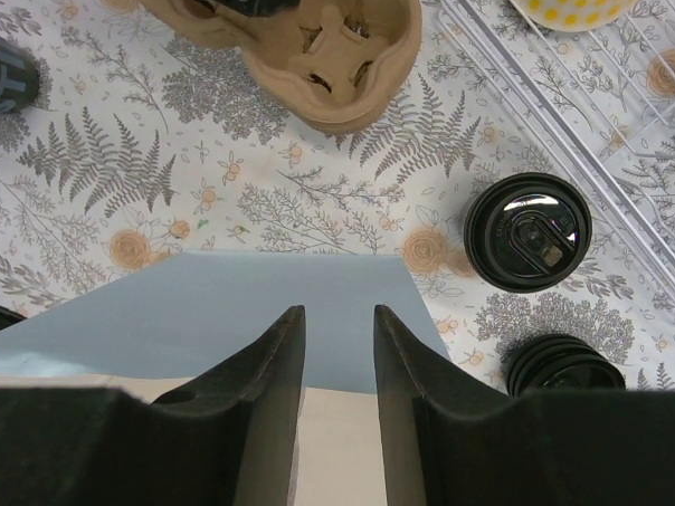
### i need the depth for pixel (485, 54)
38.9 cm

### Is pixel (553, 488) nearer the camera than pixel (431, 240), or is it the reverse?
Pixel (553, 488)

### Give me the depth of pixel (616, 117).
39.2 cm

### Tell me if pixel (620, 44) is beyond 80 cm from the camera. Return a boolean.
False

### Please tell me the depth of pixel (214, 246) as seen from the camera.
43.2 cm

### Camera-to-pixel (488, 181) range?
40.8 cm

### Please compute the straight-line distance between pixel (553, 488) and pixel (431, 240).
39.7 cm

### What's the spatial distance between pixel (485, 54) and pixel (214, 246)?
30.7 cm

